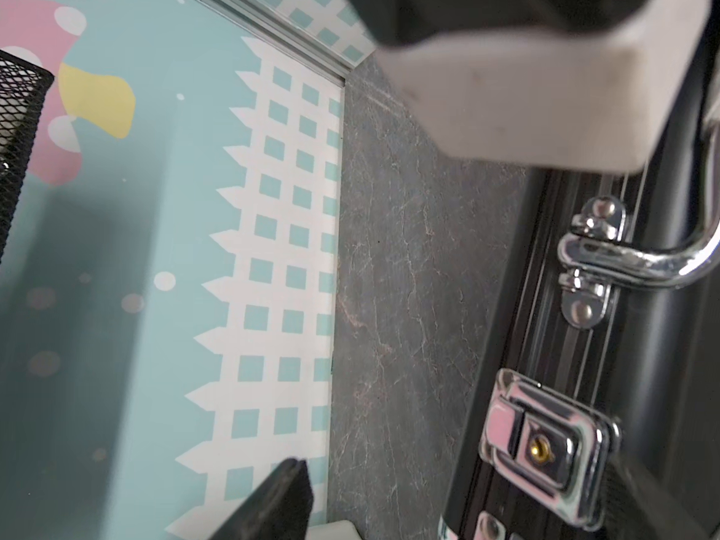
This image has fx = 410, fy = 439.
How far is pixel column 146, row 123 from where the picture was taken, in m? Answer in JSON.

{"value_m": 0.570}

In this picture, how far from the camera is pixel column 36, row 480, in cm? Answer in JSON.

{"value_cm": 45.5}

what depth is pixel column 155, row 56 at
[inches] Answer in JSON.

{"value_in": 23.3}

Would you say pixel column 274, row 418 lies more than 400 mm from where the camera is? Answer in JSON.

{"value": true}

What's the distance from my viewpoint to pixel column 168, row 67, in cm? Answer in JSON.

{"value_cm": 60.1}

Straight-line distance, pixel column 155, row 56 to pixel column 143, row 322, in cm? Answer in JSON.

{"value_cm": 31.8}

